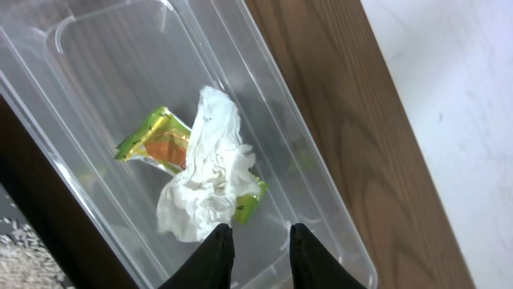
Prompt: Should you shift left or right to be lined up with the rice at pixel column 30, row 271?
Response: Hmm, left.

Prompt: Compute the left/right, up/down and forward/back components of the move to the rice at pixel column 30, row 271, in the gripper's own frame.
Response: Move 18.1 centimetres to the left, 10.9 centimetres down and 6.9 centimetres forward.

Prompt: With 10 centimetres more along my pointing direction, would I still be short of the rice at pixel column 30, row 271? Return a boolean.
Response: False

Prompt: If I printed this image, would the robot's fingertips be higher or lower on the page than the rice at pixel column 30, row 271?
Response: The robot's fingertips are higher in the image.

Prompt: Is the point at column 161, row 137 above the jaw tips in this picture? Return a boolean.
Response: True.

